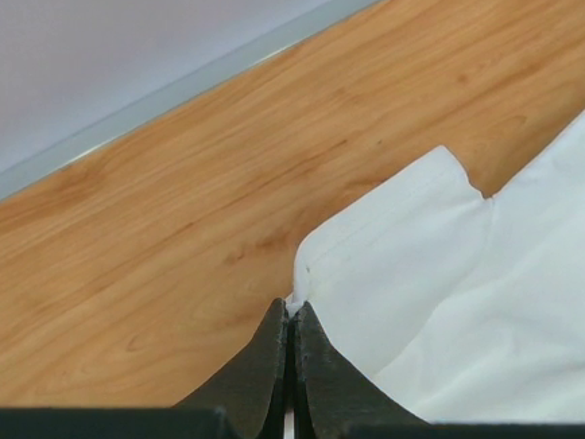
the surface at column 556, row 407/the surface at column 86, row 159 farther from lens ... The surface at column 86, row 159.
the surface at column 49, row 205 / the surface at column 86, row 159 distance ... 43 millimeters.
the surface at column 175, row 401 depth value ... 316 millimeters.
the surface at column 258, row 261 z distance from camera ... 349 millimeters.
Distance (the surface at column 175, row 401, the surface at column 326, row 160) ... 191 millimeters.
